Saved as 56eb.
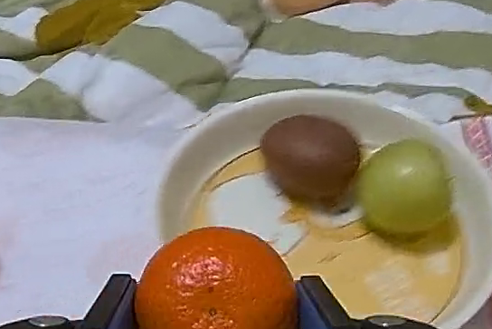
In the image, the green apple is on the right.
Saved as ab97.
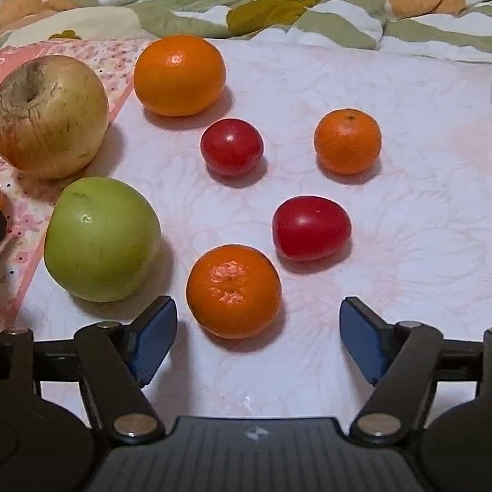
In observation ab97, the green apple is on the left.
